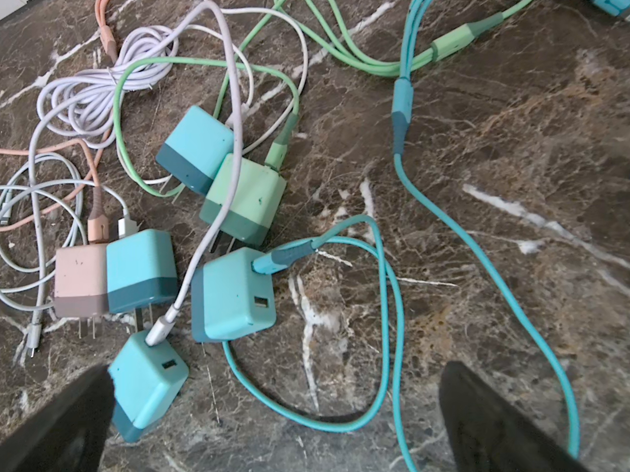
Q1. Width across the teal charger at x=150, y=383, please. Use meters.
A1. 0.04 m

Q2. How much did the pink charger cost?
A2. I can't tell the pink charger's price from a photo.

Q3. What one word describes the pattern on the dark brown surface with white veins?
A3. Marbled

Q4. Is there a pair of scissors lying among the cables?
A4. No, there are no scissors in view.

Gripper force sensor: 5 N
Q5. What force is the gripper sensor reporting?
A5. The gripper force sensor is reporting 5 N.

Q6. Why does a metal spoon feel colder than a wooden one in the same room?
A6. Metal conducts heat away from your hand faster than wood does.

